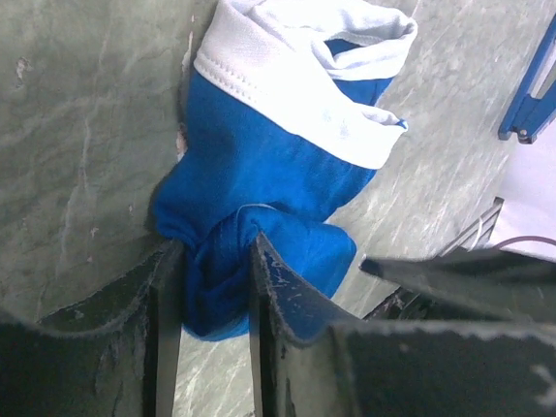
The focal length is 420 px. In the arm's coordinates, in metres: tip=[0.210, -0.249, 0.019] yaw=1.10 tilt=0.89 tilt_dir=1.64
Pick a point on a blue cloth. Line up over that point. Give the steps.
Blue cloth: at (256, 181)
Where the gripper would land: (195, 224)
Offset right in the picture ≈ 0.009 m
Offset up in the picture ≈ 0.022 m
Picture right, in the arm's axes = (cos(yaw), sin(yaw)) = (cos(1.10), sin(1.10)) = (0.454, 0.891)
Picture up, in the arm's axes = (-sin(yaw), cos(yaw)) = (-0.891, 0.454)
Move = offset right × picture right + offset up × picture up = 0.009 × (0.454, 0.891) + 0.022 × (-0.891, 0.454) = (-0.016, 0.018) m
New position = tip + move = (0.210, -0.249) + (-0.016, 0.018) = (0.194, -0.231) m
Length of the move = √((-0.016)² + 0.018²) = 0.024 m
Lined up before the move (within 0.02 m)? 0.024 ≥ 0.02, so no
